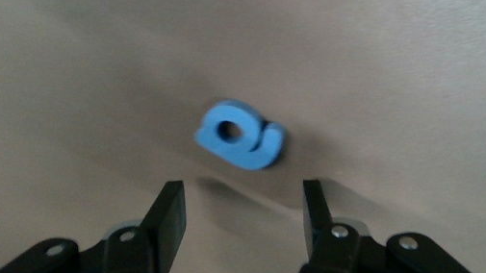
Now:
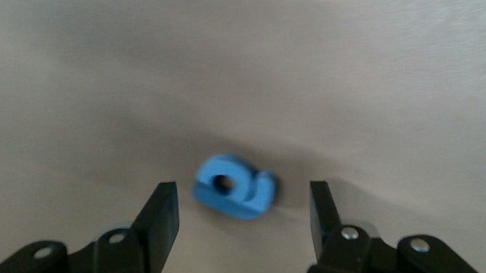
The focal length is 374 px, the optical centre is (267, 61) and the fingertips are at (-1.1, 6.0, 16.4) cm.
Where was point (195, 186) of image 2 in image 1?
[199, 129]
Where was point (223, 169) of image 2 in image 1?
[230, 115]
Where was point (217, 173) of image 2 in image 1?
[223, 119]
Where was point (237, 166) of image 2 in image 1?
[245, 113]
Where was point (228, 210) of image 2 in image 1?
[233, 158]
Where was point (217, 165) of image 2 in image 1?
[223, 110]
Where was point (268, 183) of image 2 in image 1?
[276, 134]
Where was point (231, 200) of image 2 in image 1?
[236, 148]
